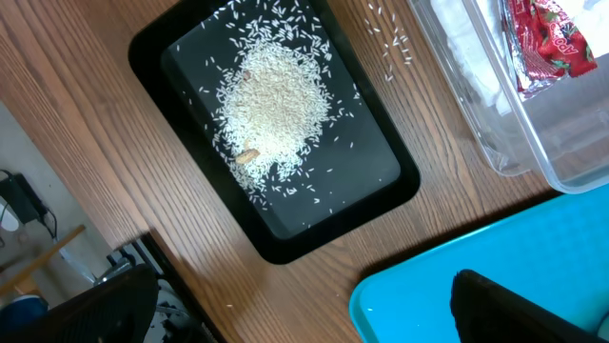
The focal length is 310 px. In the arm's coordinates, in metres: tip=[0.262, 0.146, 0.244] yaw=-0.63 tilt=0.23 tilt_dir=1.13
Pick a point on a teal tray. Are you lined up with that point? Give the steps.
Teal tray: pixel (540, 252)
Going straight down, the gripper lands at: (314, 150)
Offset right in the picture ≈ 0.261 m
Offset up in the picture ≈ -0.113 m
Picture right, in the arm's axes = (cos(yaw), sin(yaw)) = (cos(-0.63), sin(-0.63)) = (0.808, -0.589)
Picture up, in the arm's axes = (-sin(yaw), cos(yaw)) = (0.589, 0.808)
Move = offset right × picture right + offset up × picture up = 0.261 × (0.808, -0.589) + (-0.113) × (0.589, 0.808) = (0.144, -0.245) m
New position = tip + move = (0.262, 0.146) + (0.144, -0.245) = (0.406, -0.099) m
Distance to move = √(0.144² + (-0.245)²) = 0.284 m
Lined up (within 0.02 m)? 0.284 ≥ 0.02, so no
